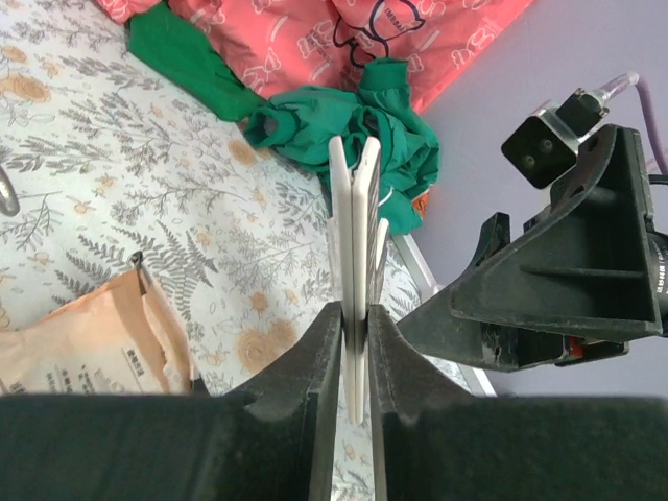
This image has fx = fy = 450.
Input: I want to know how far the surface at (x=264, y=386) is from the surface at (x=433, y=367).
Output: The direct distance between the surface at (x=264, y=386) and the surface at (x=433, y=367) works out to 1.3 in.
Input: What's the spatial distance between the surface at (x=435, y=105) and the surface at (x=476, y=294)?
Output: From the surface at (x=435, y=105) to the surface at (x=476, y=294) it is 25.2 in.
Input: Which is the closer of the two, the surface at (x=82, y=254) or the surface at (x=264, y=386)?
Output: Of the surface at (x=264, y=386) and the surface at (x=82, y=254), the one nearer the lens is the surface at (x=264, y=386).
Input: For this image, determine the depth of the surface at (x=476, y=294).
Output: As far as I can tell, the surface at (x=476, y=294) is 6.8 in from the camera.
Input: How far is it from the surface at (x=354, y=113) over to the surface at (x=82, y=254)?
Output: The surface at (x=82, y=254) lies at a distance from the surface at (x=354, y=113) of about 16.3 in.
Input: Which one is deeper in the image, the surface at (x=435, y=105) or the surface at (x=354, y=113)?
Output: Of the surface at (x=354, y=113) and the surface at (x=435, y=105), the one with the larger depth is the surface at (x=435, y=105).
